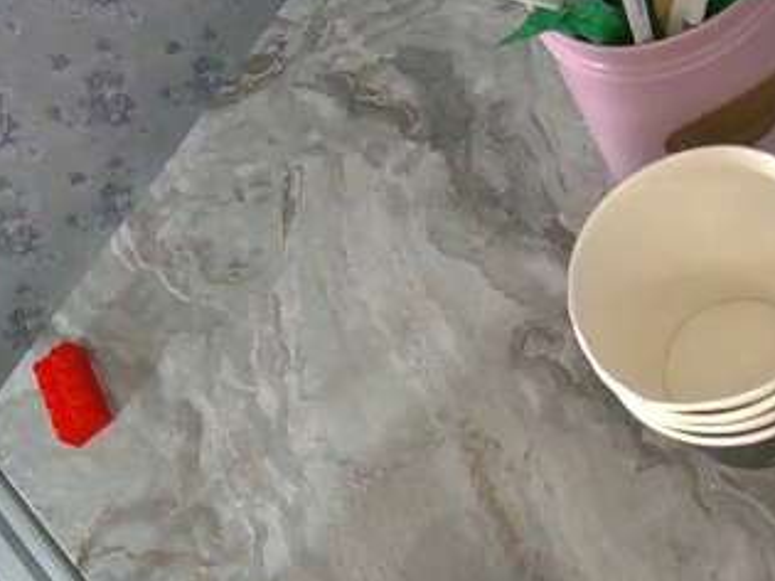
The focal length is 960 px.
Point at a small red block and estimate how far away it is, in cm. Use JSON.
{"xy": [75, 392], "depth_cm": 61.5}
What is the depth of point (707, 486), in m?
0.439
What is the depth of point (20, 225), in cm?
67.8
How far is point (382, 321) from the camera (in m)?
0.547
